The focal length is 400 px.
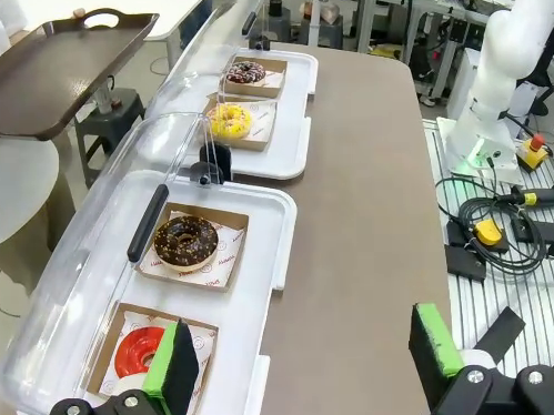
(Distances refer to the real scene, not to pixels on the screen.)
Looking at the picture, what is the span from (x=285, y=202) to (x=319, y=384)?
11.30 inches

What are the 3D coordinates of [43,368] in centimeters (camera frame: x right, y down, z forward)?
(-21.1, 14.8, 30.3)

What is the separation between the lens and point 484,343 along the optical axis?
2.138ft

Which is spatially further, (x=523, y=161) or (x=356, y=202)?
(x=523, y=161)

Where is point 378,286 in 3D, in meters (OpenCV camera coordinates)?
(0.150, 0.118, 0.577)

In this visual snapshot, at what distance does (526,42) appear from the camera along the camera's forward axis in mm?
679

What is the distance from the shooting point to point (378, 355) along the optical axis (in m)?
0.51

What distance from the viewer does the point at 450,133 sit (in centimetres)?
101.3

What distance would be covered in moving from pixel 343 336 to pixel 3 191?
28.37 inches

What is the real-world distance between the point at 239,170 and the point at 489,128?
653 mm

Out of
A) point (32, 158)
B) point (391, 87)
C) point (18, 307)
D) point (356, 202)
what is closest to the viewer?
point (356, 202)

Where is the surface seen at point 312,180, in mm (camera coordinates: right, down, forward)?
(63, -48, 712)

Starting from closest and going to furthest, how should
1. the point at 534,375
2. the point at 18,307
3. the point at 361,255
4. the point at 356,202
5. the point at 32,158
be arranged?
the point at 534,375
the point at 361,255
the point at 356,202
the point at 32,158
the point at 18,307

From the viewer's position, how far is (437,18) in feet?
8.20

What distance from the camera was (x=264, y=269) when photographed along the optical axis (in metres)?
0.57

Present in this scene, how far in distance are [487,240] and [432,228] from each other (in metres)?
0.23

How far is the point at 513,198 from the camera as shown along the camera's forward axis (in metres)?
0.85

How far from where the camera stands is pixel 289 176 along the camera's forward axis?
2.232 ft

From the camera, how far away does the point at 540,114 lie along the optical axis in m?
2.48

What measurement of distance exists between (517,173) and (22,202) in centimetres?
123.0

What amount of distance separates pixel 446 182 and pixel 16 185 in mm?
1006

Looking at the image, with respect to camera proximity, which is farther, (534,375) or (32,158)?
(32,158)

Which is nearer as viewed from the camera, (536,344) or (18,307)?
(536,344)
